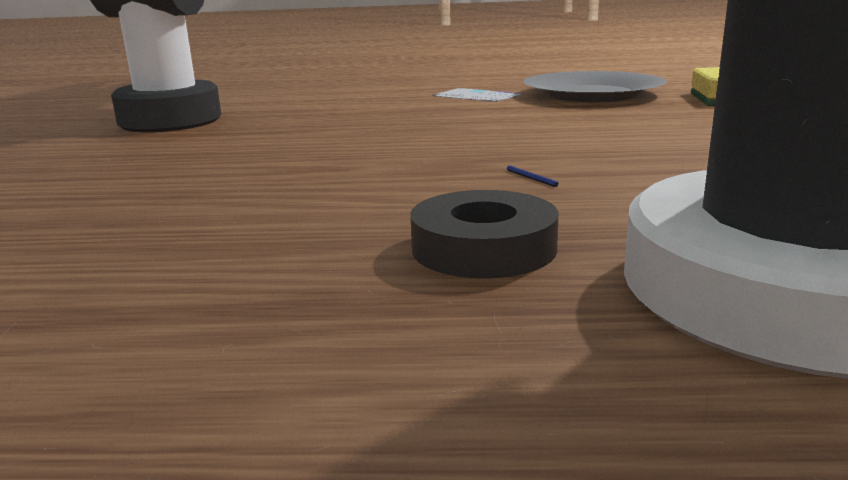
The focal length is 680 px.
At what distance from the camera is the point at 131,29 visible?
608 mm

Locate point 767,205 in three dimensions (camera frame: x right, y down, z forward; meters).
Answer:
(0.121, -0.012, 0.238)

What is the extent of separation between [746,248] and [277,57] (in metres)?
1.06

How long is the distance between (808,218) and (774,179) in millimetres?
17

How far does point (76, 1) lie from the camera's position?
3011mm

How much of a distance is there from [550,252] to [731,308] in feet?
0.32

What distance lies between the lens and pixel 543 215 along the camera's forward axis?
0.32 metres

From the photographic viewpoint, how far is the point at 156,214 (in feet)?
1.32

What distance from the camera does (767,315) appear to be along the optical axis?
22.1 cm

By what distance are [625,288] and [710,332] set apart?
55 mm

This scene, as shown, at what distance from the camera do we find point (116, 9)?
0.61 m

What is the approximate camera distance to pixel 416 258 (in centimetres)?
32.3

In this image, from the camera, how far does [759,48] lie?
229mm

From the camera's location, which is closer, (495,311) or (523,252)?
(495,311)

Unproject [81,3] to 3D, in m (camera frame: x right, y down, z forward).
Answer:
(-1.524, -1.052, 3.014)

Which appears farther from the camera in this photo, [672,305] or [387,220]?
[387,220]

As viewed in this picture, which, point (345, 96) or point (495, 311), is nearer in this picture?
point (495, 311)
